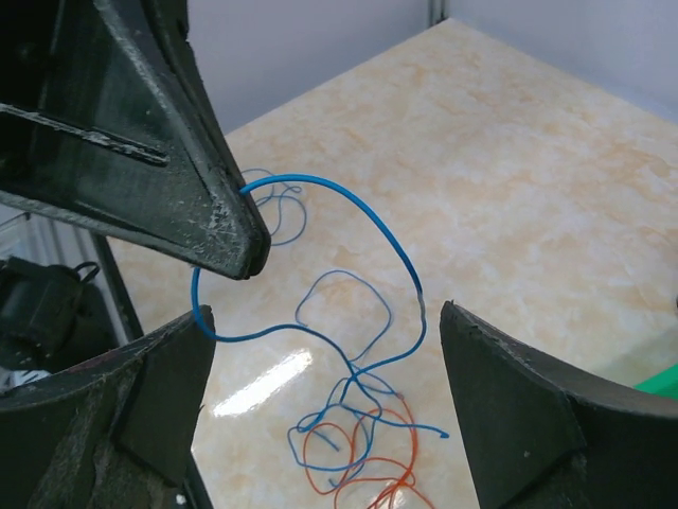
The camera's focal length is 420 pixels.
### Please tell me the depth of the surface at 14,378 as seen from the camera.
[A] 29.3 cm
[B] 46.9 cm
B

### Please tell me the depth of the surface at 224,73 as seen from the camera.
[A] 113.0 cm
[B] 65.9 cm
B

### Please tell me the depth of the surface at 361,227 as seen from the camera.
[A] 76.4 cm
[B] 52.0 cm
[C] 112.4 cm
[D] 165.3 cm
B

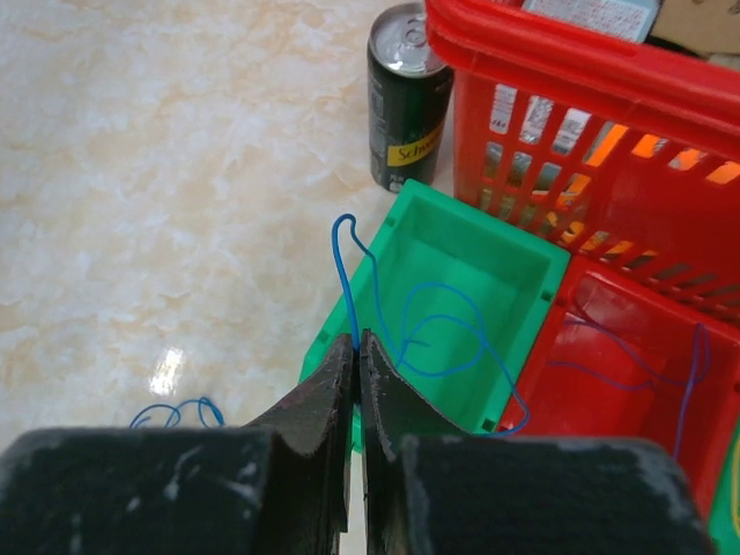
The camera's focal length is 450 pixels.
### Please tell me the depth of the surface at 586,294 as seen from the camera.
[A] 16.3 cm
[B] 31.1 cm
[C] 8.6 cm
B

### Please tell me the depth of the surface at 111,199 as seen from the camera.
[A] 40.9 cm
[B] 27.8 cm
A

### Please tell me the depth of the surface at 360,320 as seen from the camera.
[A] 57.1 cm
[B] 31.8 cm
B

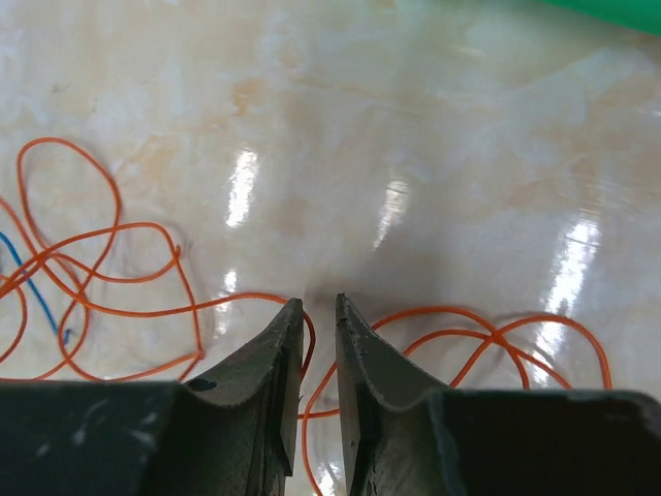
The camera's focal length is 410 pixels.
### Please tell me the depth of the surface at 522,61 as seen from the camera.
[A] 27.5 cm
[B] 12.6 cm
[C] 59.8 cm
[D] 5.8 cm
B

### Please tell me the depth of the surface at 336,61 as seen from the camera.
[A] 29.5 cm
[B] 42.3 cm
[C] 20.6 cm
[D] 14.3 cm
D

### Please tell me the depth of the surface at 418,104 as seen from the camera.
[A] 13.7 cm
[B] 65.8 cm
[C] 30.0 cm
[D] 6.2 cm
A

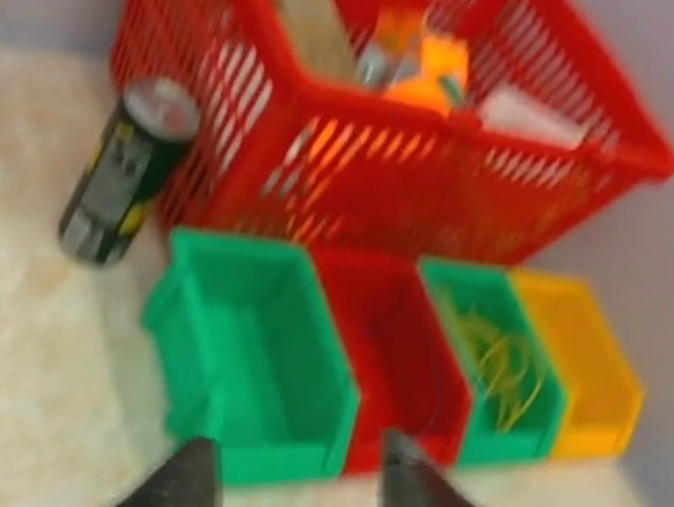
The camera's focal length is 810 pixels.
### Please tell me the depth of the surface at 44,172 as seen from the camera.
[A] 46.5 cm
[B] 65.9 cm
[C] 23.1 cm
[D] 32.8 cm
B

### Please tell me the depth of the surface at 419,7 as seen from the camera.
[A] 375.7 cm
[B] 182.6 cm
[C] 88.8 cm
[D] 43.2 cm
C

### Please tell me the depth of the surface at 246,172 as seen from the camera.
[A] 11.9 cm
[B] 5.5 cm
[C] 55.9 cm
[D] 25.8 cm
C

